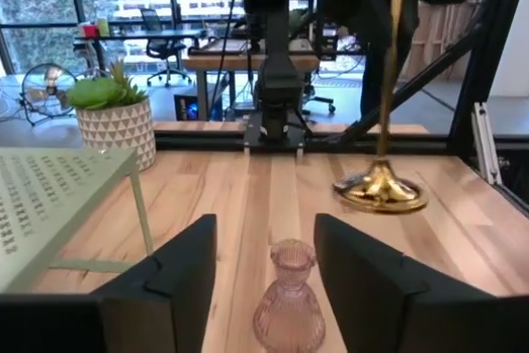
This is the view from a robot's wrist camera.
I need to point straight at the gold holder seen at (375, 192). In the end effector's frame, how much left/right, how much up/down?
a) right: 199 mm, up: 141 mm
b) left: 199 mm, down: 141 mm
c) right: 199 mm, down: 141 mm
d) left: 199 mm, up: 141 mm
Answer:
c) right: 199 mm, down: 141 mm
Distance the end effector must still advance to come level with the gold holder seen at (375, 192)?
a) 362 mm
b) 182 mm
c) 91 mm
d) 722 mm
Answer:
a) 362 mm
